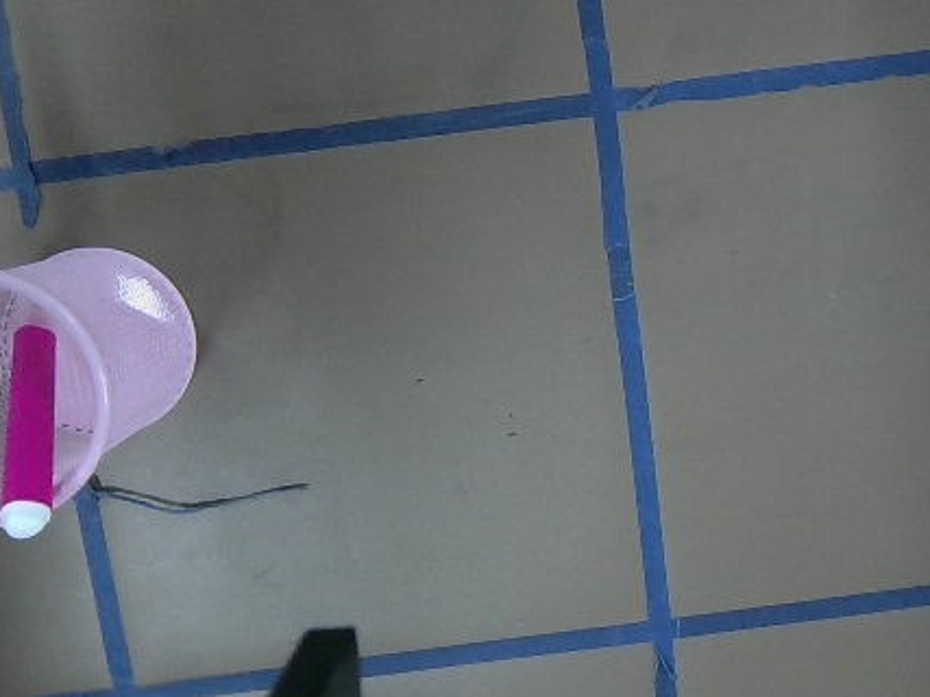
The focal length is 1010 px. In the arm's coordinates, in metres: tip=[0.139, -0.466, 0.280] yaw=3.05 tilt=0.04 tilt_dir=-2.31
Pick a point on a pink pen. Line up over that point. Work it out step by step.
Pink pen: pixel (27, 486)
Spot straight below the gripper: (598, 361)
Gap right in the image ≈ -0.195 m
Gap up in the image ≈ -0.019 m
Image right, in the arm's axes = (cos(yaw), sin(yaw)) = (cos(3.05), sin(3.05)) = (-0.996, 0.091)
Image up, in the arm's axes = (-sin(yaw), cos(yaw)) = (-0.091, -0.996)
Move = gap right × image right + gap up × image up = -0.195 × (-0.996, 0.091) + (-0.019) × (-0.091, -0.996) = (0.196, 0.001) m
Goal = tip + move = (0.139, -0.466) + (0.196, 0.001) = (0.335, -0.465) m
Length of the move = √(0.196² + 0.001²) = 0.196 m
Lined up before the move (within 0.02 m)? 0.196 ≥ 0.02, so no
